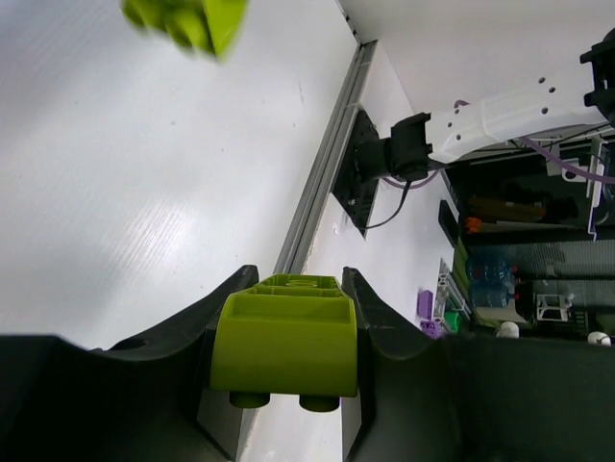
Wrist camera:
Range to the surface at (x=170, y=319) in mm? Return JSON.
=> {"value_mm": 92}
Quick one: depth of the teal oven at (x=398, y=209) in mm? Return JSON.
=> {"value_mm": null}
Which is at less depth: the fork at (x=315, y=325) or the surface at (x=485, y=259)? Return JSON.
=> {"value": null}
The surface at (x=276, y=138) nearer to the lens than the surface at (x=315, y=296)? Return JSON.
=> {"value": false}
